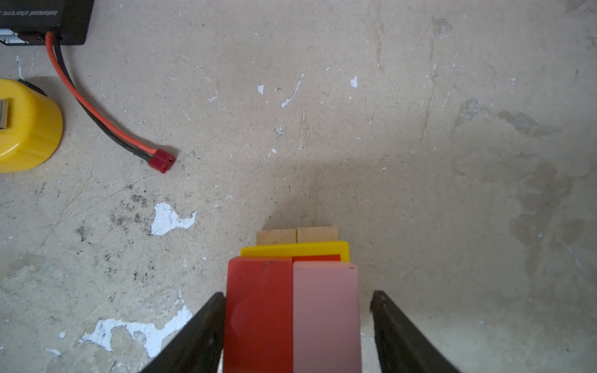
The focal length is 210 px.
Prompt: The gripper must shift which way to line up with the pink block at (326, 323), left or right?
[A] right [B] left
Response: A

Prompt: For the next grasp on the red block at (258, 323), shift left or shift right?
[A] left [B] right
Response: A

